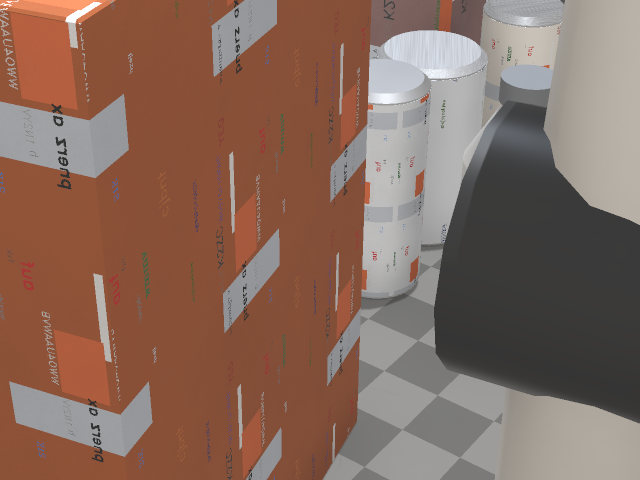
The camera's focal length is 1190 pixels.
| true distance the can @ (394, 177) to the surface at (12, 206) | 13.8 inches |
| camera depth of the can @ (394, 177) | 25.8 inches |
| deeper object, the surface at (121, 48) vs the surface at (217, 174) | the surface at (217, 174) |
